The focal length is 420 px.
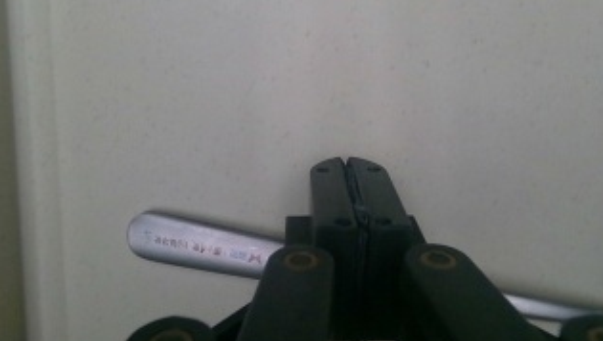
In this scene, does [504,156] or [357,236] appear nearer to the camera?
[357,236]

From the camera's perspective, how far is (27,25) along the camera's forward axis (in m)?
0.119

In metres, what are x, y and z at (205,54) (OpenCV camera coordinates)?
(-0.026, -0.032, 0.115)

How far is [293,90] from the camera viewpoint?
0.113 metres

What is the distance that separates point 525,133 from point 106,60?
0.116m

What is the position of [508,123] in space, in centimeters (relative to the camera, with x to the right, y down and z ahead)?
(5.4, -1.2, 10.7)

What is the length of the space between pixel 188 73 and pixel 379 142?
0.056 metres

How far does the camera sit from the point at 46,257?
0.123 m

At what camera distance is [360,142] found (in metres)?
0.112

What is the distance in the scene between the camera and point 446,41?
10.8 cm

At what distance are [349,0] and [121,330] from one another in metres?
0.112

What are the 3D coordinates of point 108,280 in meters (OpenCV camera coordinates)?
(-0.056, 0.032, 0.122)

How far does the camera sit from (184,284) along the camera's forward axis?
0.116 meters

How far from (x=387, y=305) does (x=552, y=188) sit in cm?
6.1

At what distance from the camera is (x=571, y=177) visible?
0.349 ft

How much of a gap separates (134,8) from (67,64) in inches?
0.99

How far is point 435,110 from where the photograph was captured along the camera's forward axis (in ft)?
0.359

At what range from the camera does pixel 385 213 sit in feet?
0.255

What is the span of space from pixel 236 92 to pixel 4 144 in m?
0.067

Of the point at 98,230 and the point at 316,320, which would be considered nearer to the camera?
the point at 316,320
